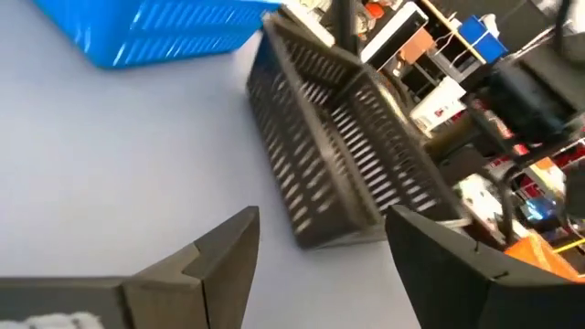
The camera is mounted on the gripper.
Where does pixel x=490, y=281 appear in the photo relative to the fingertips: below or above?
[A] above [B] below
[B]
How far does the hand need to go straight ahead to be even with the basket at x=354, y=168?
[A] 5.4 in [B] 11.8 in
[A]
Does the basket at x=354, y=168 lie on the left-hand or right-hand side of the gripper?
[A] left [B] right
[B]
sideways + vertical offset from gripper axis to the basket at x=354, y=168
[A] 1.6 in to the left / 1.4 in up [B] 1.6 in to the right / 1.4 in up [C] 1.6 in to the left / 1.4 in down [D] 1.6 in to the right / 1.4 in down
[D]
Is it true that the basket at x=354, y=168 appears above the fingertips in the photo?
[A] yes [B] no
[A]
